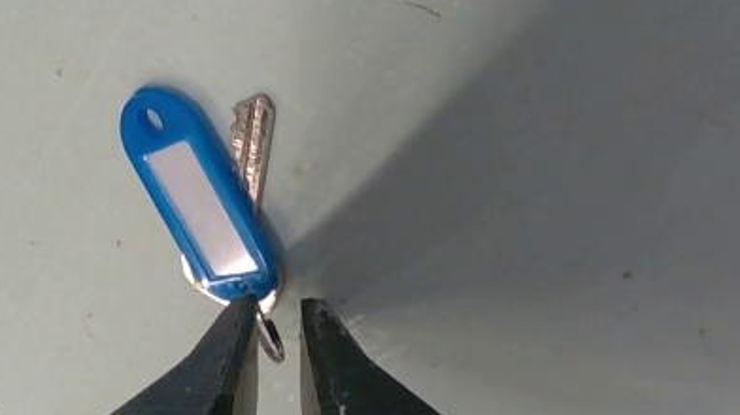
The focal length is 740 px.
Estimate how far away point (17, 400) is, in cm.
25.4
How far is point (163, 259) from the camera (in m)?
0.174
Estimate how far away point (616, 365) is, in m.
0.130
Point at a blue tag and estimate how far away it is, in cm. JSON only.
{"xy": [176, 153], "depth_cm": 14.8}
